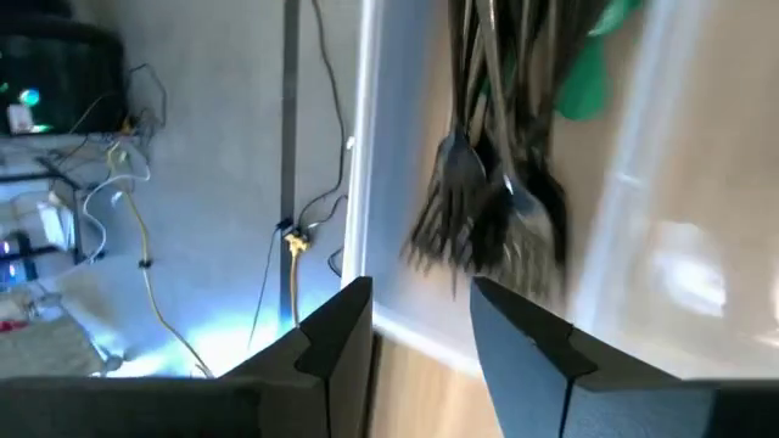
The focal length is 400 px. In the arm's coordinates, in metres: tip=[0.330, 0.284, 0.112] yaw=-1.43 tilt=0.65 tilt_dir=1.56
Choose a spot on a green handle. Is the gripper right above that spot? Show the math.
Green handle: pixel (595, 61)
Where the gripper would land: (546, 216)
Offset right in the picture ≈ 0.013 m
Offset up in the picture ≈ 0.070 m
Picture right, in the arm's axes = (cos(yaw), sin(yaw)) = (cos(-1.43), sin(-1.43)) = (0.140, -0.990)
Picture up, in the arm's axes = (-sin(yaw), cos(yaw)) = (0.990, 0.140)
Move = offset right · picture right + offset up · picture up = 0.013 · (0.140, -0.990) + 0.070 · (0.990, 0.140) = (0.071, -0.003) m
Goal = tip + move = (0.330, 0.284) + (0.071, -0.003) = (0.401, 0.281) m
Distance to move = √(0.071² + (-0.003)²) = 0.071 m
Lined up (within 0.02 m)? 0.071 ≥ 0.02, so no
